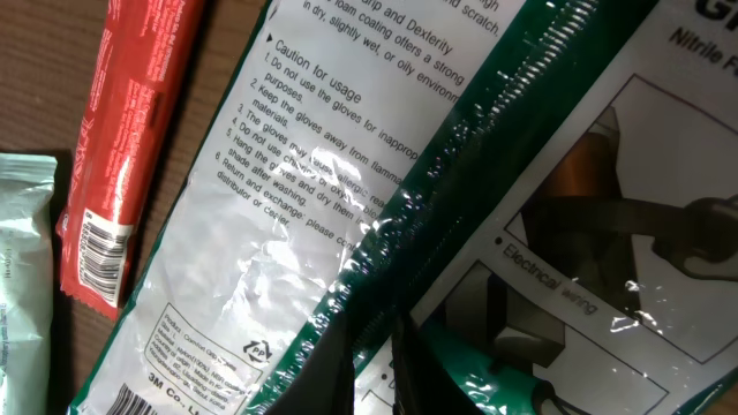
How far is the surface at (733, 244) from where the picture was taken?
7.1 centimetres
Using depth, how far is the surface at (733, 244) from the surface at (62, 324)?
20.2 centimetres
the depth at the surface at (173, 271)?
11.0 centimetres
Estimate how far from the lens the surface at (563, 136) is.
7.5 centimetres
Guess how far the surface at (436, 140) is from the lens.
8.2 centimetres
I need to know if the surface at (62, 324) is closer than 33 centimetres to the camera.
Yes
